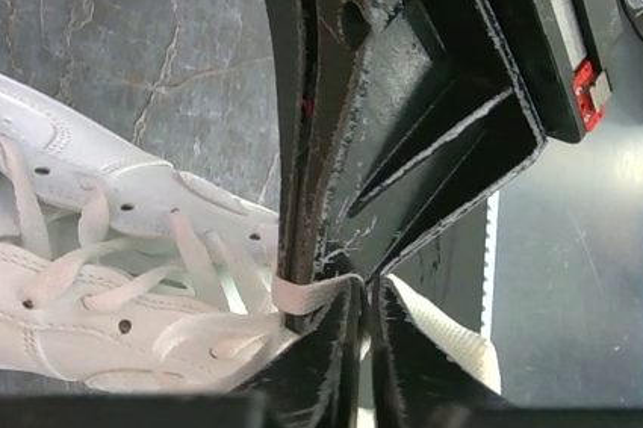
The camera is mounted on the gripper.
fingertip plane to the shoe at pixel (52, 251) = 0.6 in
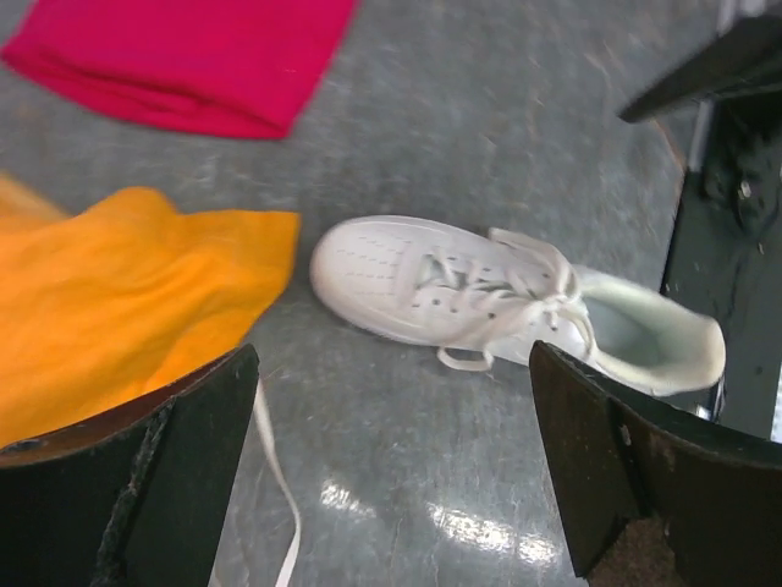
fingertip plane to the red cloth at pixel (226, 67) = 12.4 in
